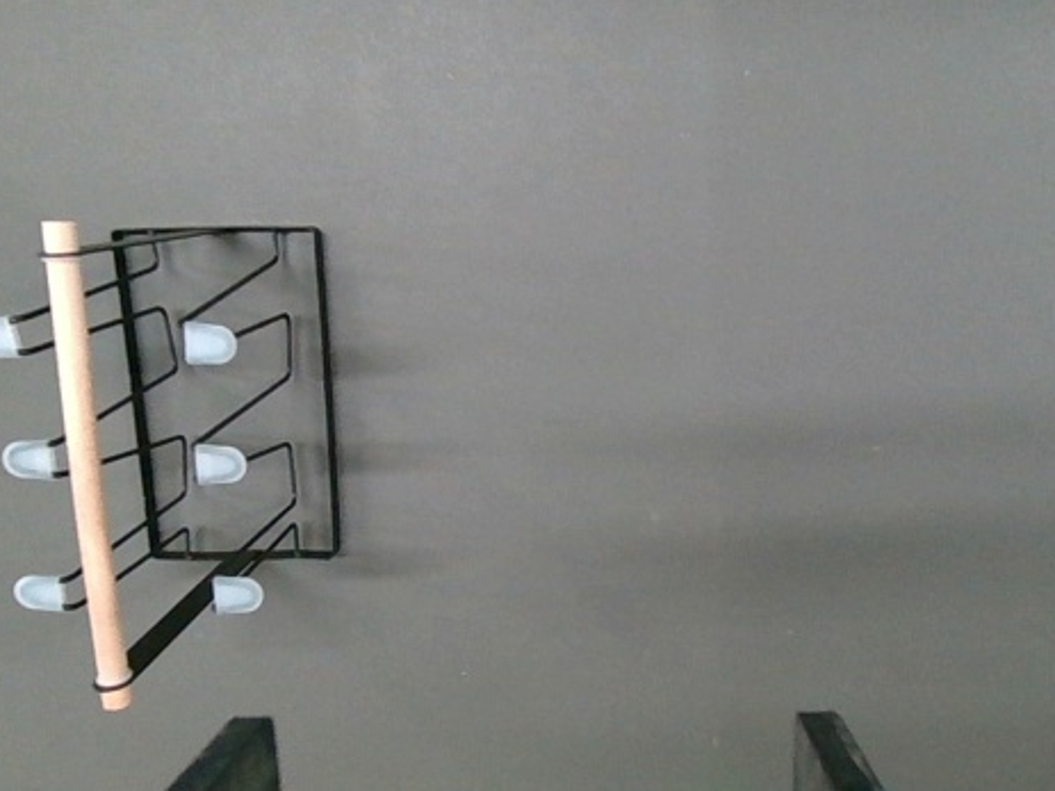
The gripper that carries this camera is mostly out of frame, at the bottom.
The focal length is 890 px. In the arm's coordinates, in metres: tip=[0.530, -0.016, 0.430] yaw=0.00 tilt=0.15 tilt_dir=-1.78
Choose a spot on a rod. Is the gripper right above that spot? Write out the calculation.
Rod: at (58, 235)
Spot straight below the gripper: (599, 380)
Gap right in the image ~ -0.203 m
Gap up in the image ~ 0.100 m
Image right, in the arm's axes = (cos(yaw), sin(yaw)) = (cos(0.00), sin(0.00)) = (1.000, 0.000)
Image up, in the arm's axes = (-sin(yaw), cos(yaw)) = (0.000, 1.000)
Move = gap right * image right + gap up * image up = -0.203 * (1.000, 0.000) + 0.100 * (0.000, 1.000) = (-0.203, 0.100) m
Target = tip + move = (0.530, -0.016) + (-0.203, 0.100) = (0.327, 0.084) m
Length of the move = sqrt((-0.203)**2 + 0.100**2) = 0.226 m
Lined up (within 0.02 m)? 0.226 >= 0.02, so no
